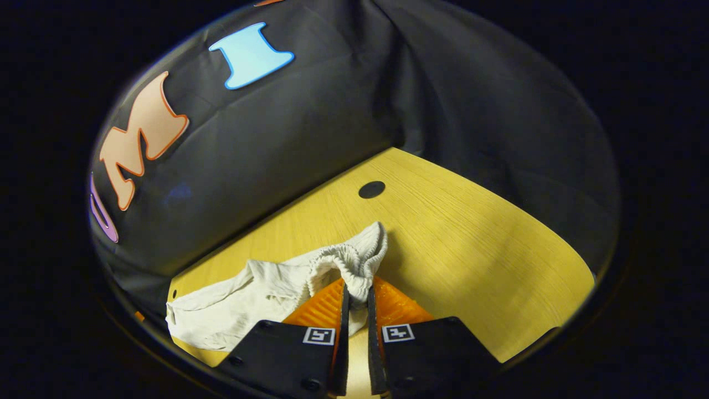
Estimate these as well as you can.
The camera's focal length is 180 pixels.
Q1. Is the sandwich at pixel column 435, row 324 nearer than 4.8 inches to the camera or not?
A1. sandwich not visible

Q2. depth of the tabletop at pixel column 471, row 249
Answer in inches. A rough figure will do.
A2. 7

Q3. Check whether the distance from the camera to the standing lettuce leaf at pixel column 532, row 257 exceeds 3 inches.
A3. not in frame

